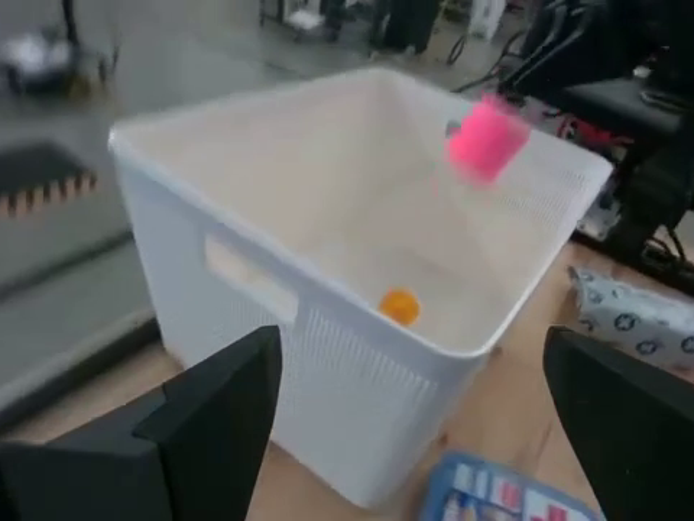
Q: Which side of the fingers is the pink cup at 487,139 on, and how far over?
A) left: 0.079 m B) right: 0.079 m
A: B
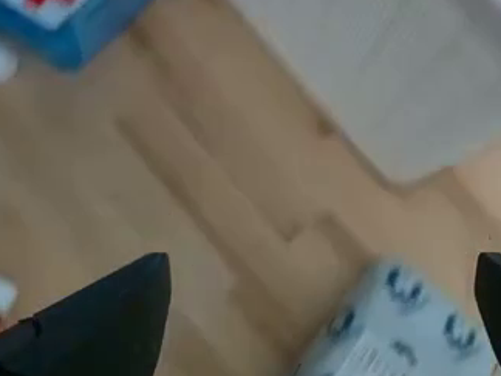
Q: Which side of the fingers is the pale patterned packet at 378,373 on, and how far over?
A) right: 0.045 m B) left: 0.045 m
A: A
